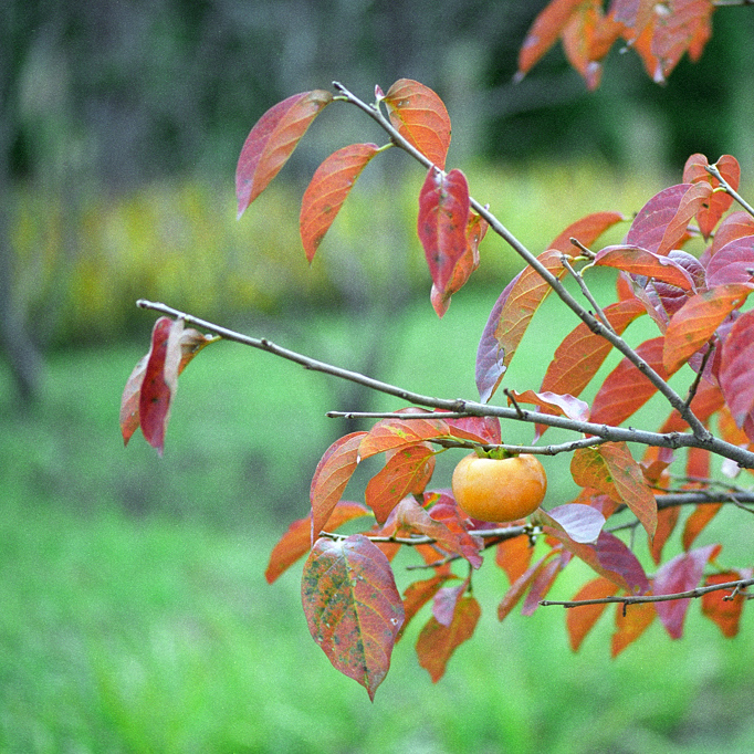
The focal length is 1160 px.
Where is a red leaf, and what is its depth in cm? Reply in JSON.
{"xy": [353, 607], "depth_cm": 83.1}
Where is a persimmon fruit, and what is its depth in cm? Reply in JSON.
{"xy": [499, 487], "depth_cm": 84.3}
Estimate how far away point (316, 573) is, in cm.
83.8
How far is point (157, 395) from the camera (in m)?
0.76
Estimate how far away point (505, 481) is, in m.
0.84
